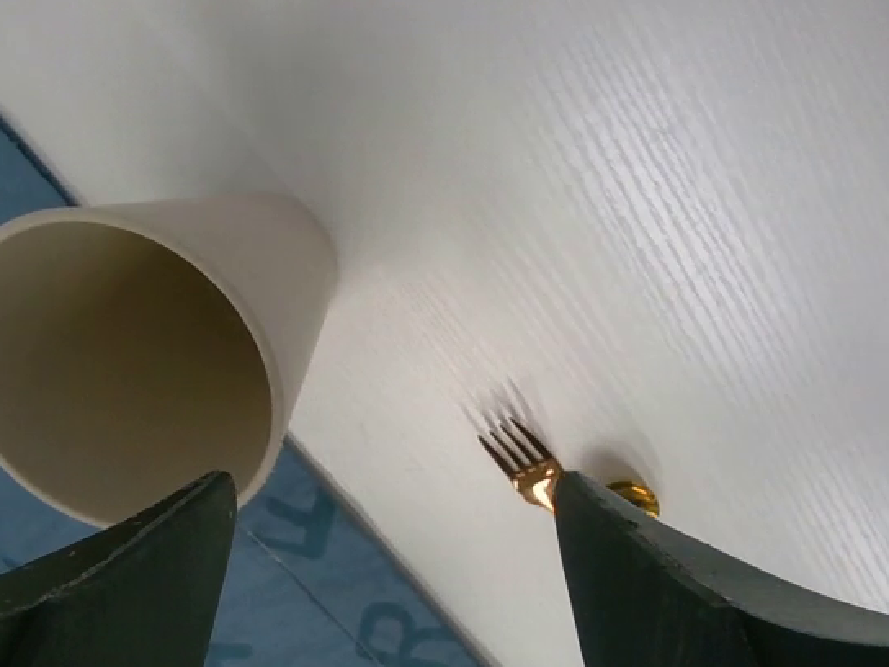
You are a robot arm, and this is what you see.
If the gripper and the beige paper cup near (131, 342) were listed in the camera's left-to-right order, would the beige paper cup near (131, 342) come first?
Yes
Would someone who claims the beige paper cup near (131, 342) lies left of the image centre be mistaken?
No
